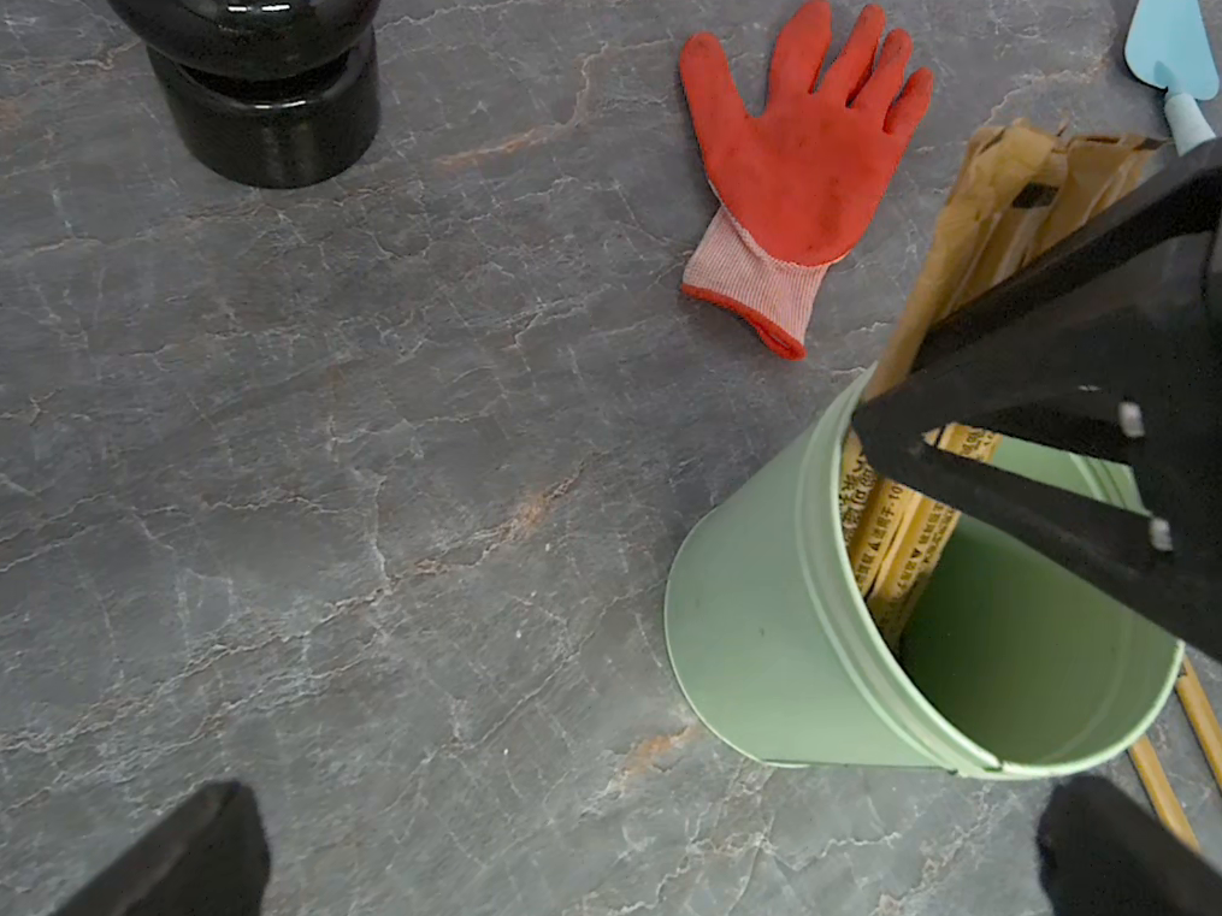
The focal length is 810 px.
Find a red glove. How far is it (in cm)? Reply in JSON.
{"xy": [800, 164], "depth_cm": 43.3}
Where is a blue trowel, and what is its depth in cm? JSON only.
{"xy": [1169, 54], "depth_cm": 54.5}
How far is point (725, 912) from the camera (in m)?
0.300
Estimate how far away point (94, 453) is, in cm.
31.0
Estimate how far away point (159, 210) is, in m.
0.354
